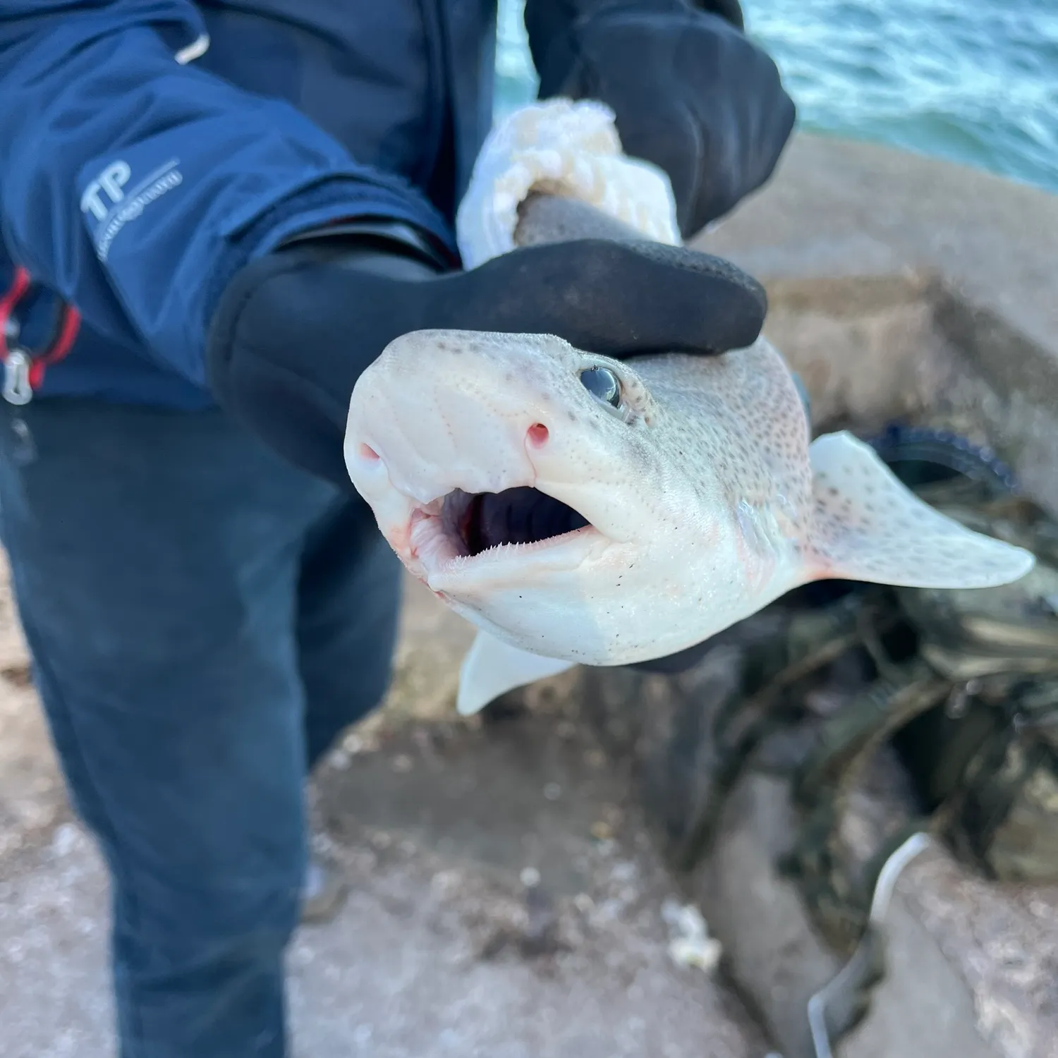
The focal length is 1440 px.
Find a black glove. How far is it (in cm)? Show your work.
Location: (405, 289)
Opposite edges: (207, 357), (752, 281)
Span in pixels = sqrt((752 - 207)^2 + (357 - 281)^2) = 550 px
Physical span: about 19.0 cm
Distance = focal length * physical span / span in pixels = 1440 * 19.0 / 550 = 49.7 cm
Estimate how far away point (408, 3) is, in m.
0.60
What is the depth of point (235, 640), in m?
0.67
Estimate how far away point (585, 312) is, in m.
0.49
